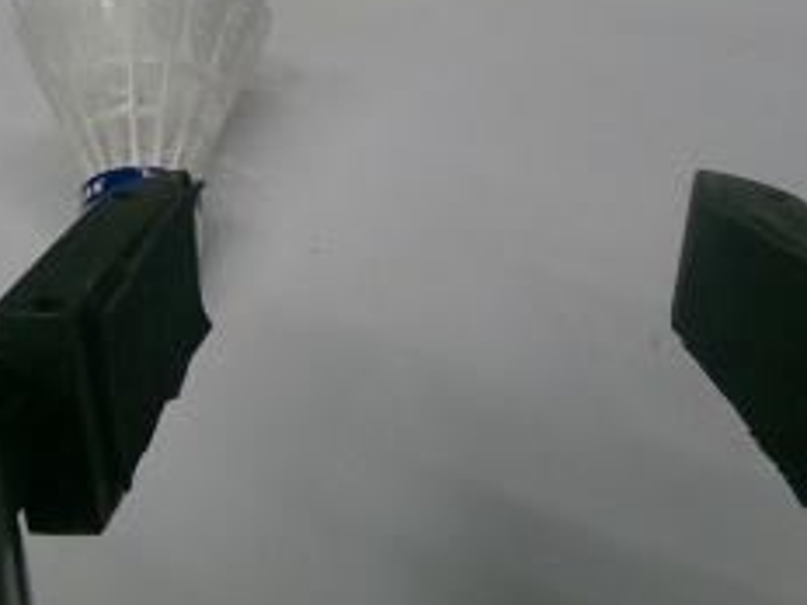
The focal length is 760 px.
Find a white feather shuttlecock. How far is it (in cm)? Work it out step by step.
Position in the image: (140, 1)
Edge pixels: (40, 76), (268, 14)
Apparent size = √((268 − 40)² + (76 − 14)²) = 236 px
True size ≈ 5.6 cm
Distance = focal length × true size / apparent size = 760 × 5.6 / 236 = 18.0 cm
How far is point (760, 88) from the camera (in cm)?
19.3
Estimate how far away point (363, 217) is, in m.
0.177
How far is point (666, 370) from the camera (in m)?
0.142
